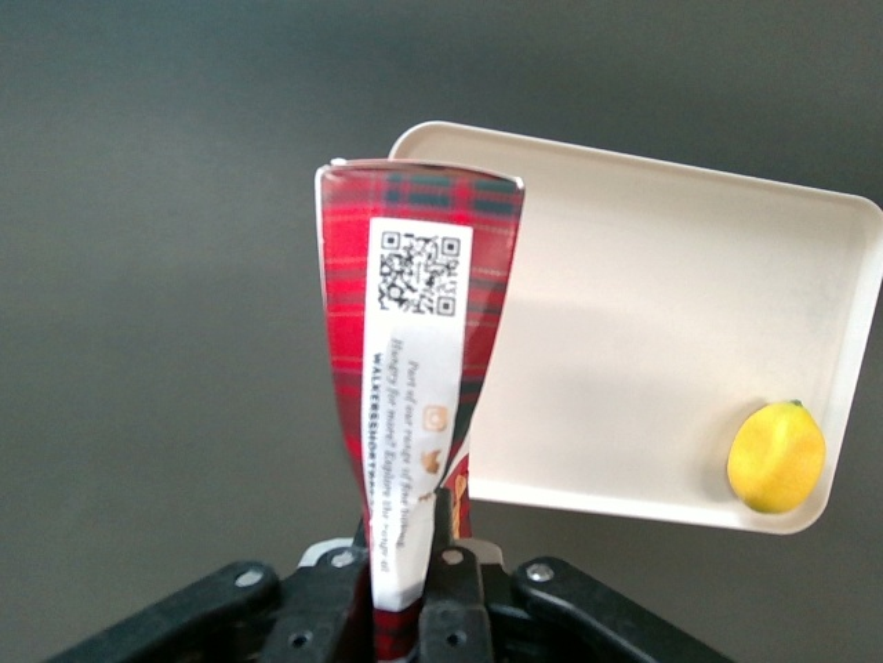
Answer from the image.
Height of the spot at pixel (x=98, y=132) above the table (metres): 0.000
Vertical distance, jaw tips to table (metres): 0.237
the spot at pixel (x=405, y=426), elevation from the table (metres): 0.297
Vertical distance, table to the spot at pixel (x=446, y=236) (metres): 0.295
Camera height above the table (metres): 0.395
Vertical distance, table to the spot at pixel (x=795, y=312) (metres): 0.000
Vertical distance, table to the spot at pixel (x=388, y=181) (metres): 0.295
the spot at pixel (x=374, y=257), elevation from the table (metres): 0.295
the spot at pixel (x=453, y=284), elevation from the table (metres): 0.295
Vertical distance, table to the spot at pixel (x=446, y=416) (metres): 0.296
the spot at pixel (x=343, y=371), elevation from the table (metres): 0.293
